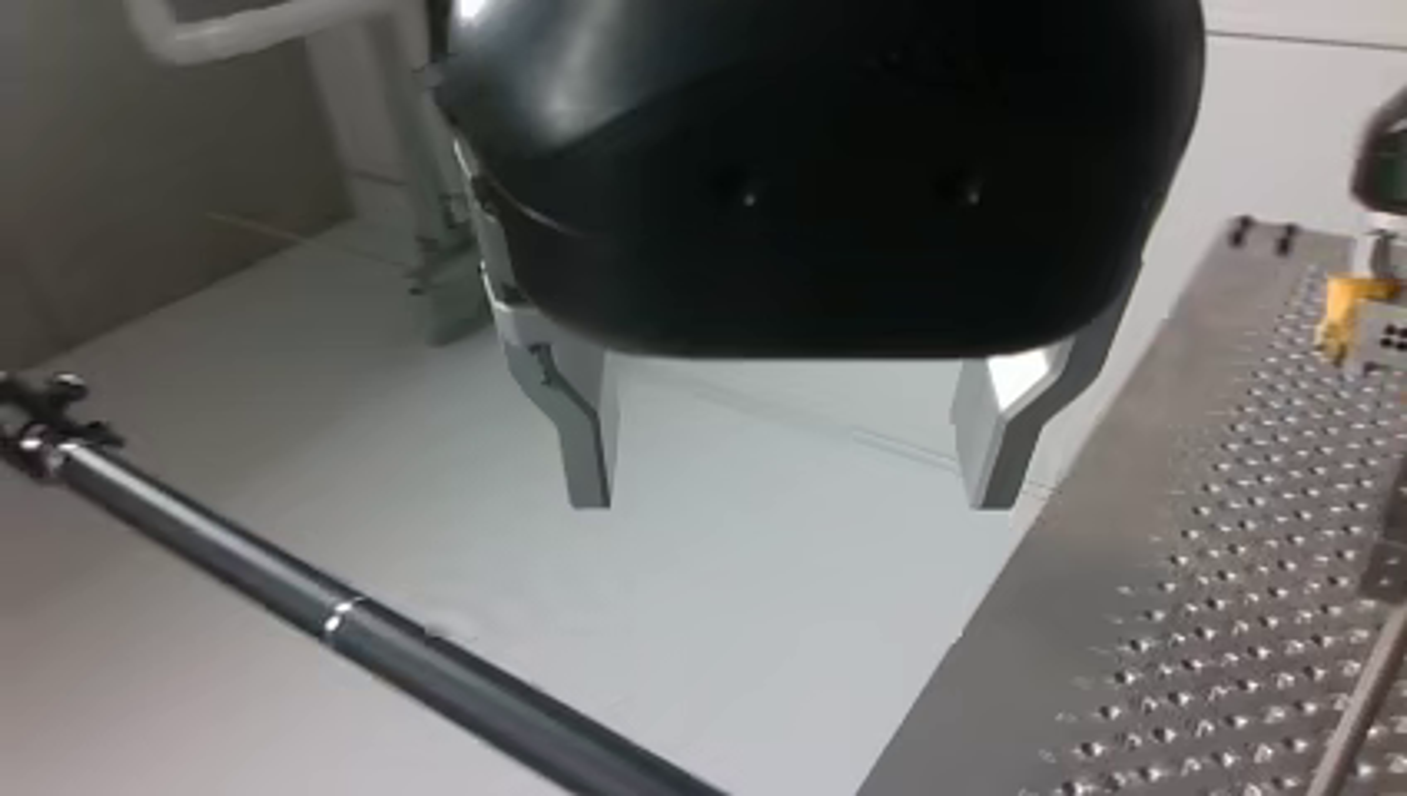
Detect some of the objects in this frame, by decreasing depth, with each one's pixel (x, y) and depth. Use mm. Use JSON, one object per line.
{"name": "perforated metal plank", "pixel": [1186, 611], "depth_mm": 427}
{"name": "black metal pole", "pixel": [582, 757], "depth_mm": 411}

